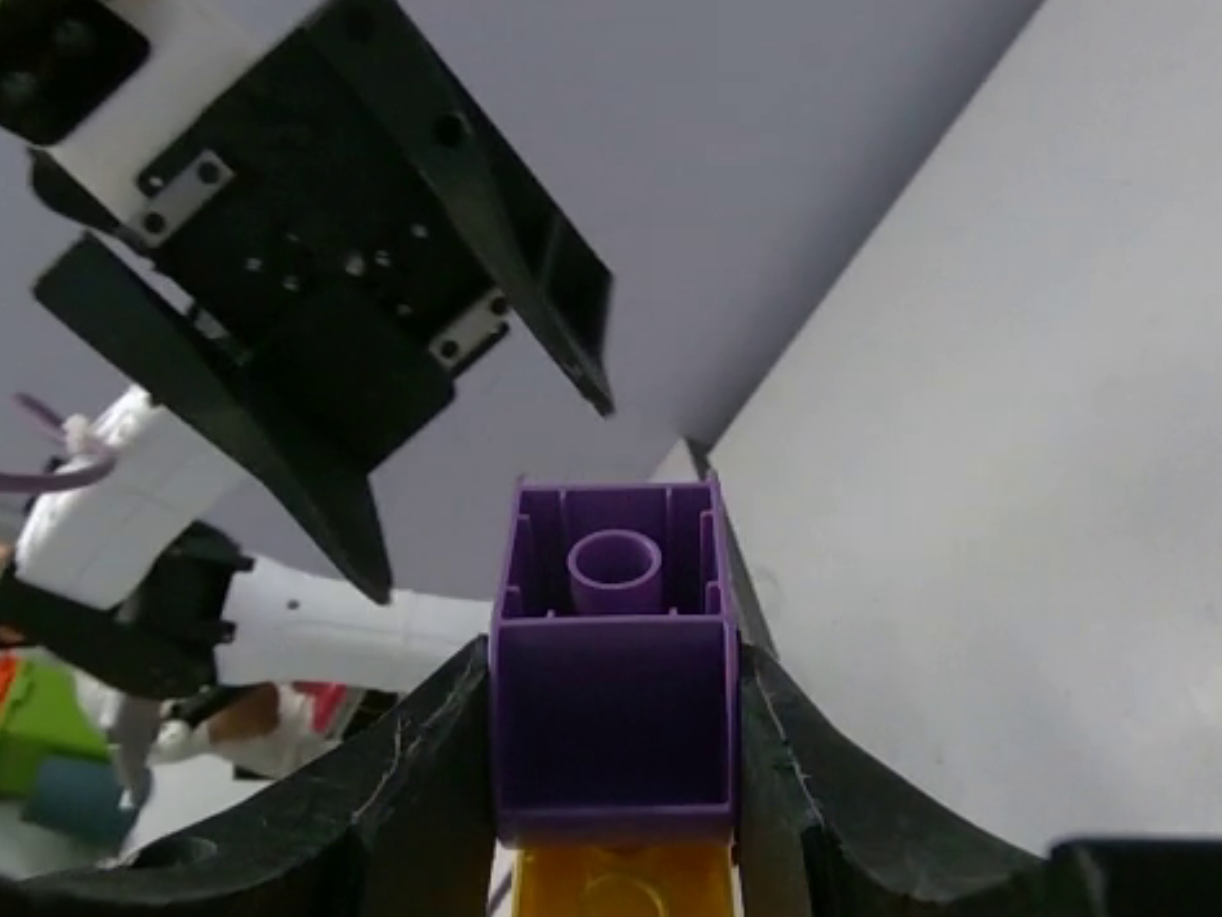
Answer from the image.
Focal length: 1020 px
[request] Grasp planning: width of the purple lego @ (616, 634)? Reply in plain English.
[reply] I'd estimate 3.2 cm.
[request] What's the distance to the purple lego @ (616, 634) from the camera position? Reply in plain English.
[reply] Roughly 13.1 cm from the viewpoint.
